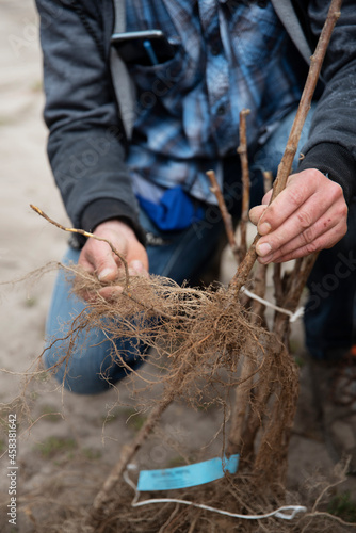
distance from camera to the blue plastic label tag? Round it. 0.87 m
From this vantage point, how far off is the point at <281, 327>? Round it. 0.88 m
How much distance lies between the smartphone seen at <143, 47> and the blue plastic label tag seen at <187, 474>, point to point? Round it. 0.56 m
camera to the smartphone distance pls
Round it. 1.02 m
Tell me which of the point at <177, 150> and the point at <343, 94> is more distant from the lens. The point at <177, 150>
